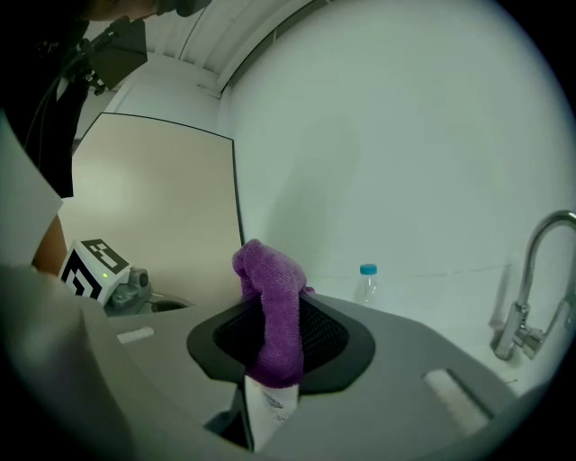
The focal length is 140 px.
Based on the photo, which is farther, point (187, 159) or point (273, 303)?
point (187, 159)

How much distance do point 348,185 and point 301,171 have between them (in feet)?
0.570

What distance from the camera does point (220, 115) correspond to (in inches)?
38.23

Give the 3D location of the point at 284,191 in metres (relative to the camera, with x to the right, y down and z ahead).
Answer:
(-0.013, -0.134, 0.479)

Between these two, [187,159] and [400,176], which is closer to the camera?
[400,176]

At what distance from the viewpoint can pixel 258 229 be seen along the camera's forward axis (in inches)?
22.97

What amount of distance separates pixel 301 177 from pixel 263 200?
0.209 metres

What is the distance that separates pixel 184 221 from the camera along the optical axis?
513 mm

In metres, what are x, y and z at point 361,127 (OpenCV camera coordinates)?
(0.196, -0.272, 0.291)

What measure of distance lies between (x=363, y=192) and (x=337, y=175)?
0.088 meters

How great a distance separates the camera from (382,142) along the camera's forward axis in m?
0.260

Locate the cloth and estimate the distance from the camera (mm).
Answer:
(274, 310), 77 mm

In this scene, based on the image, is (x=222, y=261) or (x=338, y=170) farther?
(x=222, y=261)

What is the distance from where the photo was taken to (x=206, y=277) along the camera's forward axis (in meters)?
0.506

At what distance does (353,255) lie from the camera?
317 mm

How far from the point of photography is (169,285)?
15.94 inches

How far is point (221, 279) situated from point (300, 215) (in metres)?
0.437

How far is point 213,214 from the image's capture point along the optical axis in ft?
1.997
